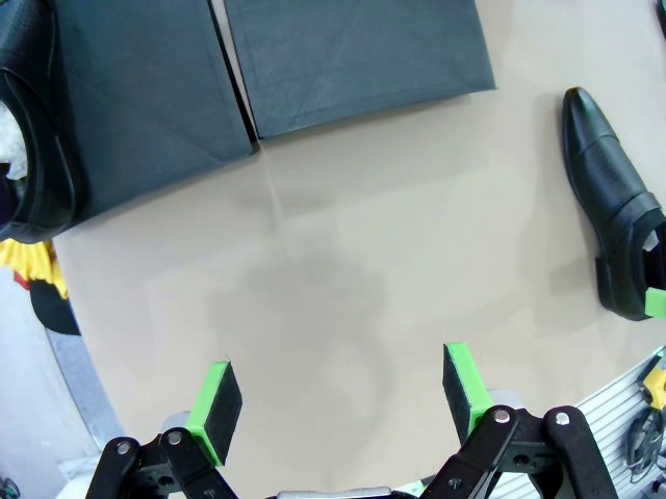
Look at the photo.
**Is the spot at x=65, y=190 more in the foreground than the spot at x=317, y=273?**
Yes

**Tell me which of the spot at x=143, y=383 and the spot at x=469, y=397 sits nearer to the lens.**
The spot at x=469, y=397

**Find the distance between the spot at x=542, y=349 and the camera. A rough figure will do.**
Roughly 382 millimetres

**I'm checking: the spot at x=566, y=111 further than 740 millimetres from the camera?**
No

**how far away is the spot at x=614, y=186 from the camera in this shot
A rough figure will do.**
Roughly 314 millimetres

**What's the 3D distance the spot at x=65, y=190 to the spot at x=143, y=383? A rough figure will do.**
Roughly 217 millimetres

